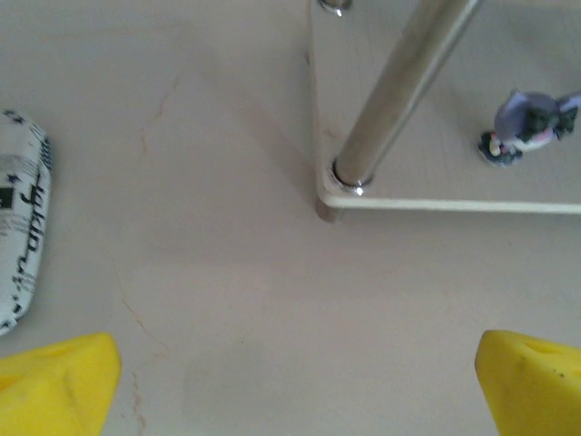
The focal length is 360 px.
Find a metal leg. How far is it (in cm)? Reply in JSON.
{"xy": [432, 32], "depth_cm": 12.0}
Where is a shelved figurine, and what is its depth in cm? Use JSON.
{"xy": [531, 120], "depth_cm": 20.4}
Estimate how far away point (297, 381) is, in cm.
24.3
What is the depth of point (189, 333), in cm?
24.6
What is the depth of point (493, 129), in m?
0.262
